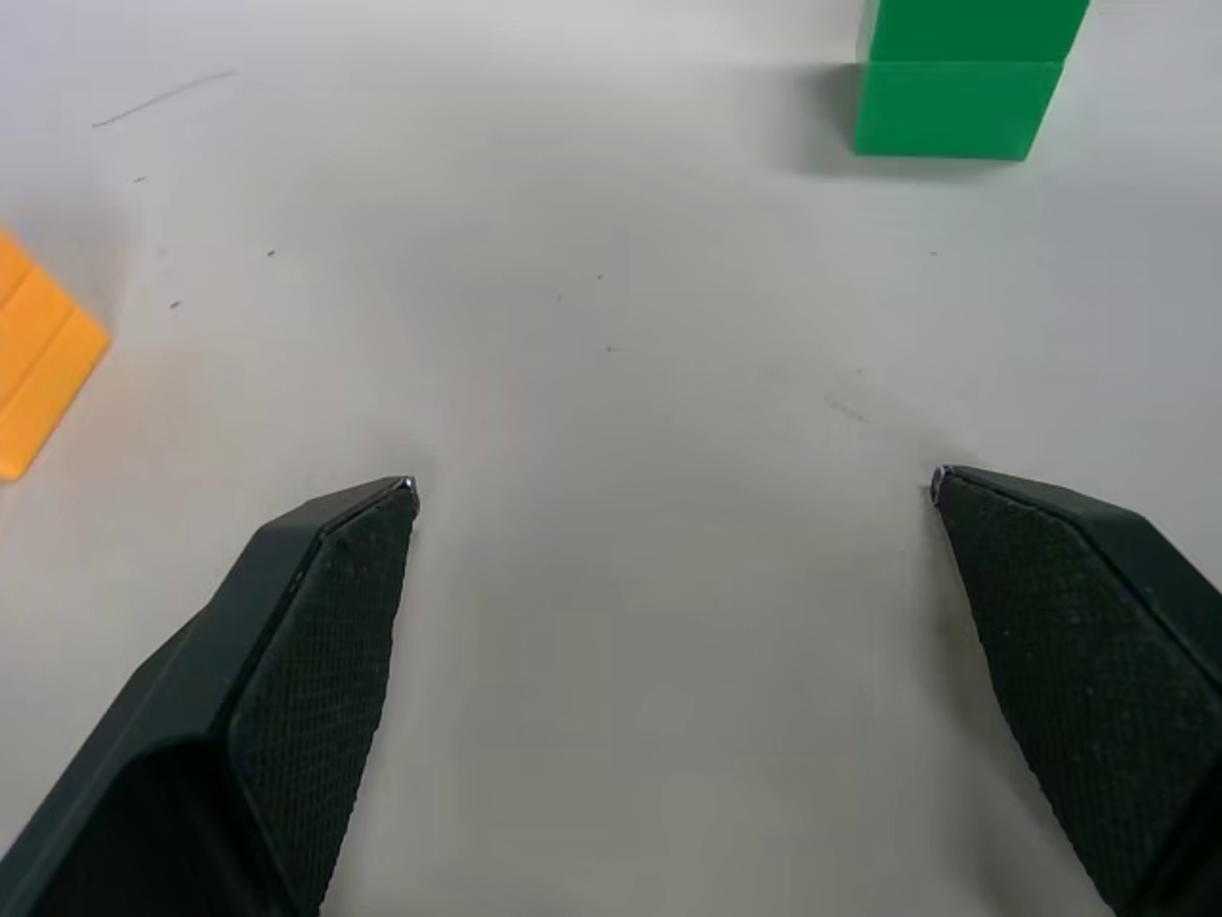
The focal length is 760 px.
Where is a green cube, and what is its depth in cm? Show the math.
Position in the image: (923, 106)
Edge pixels: (860, 105), (1044, 111)
Size in the image = sqrt((1044 - 860)**2 + (111 - 105)**2) = 184 px
True size ~ 3.1 cm
Distance = focal length * true size / size in the image = 760 * 3.1 / 184 = 12.8 cm
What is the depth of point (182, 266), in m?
0.144
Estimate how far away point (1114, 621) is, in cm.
6.6
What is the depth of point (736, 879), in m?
0.079
